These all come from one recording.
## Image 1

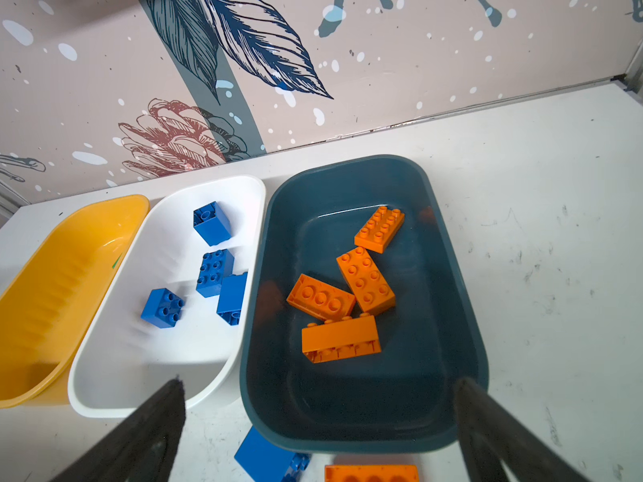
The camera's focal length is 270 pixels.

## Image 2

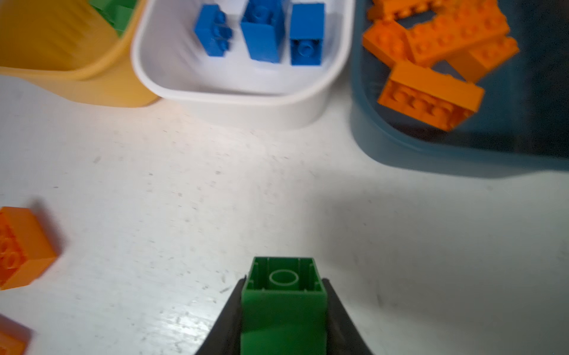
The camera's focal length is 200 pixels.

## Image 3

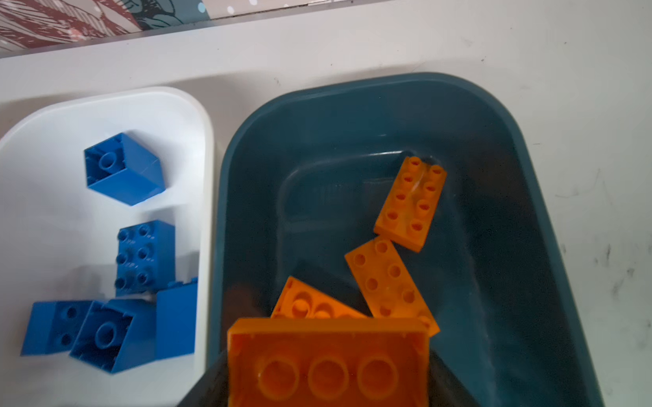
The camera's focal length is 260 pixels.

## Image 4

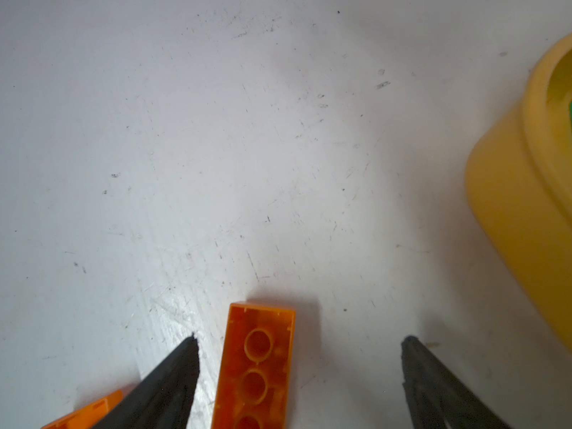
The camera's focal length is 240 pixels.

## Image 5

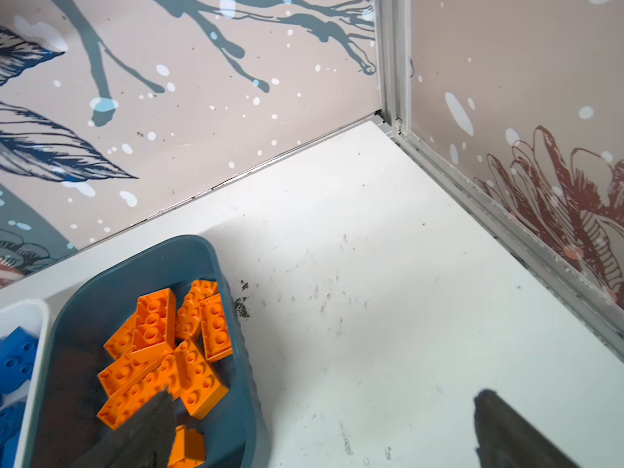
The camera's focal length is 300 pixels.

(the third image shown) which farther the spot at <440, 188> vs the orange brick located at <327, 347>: The spot at <440, 188>.
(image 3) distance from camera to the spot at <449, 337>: 16.7 cm.
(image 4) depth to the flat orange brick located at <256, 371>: 11.0 cm.
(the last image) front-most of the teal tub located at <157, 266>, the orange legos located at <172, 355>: The orange legos.
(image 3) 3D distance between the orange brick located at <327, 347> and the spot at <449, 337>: 13.0 cm.
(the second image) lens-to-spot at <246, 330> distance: 7.5 cm.
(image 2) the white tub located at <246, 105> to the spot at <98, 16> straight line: 29.5 cm.
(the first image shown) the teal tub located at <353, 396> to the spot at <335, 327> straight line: 5.4 cm.
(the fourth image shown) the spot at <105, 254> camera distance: 15.3 cm.
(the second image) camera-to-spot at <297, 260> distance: 9.5 cm.
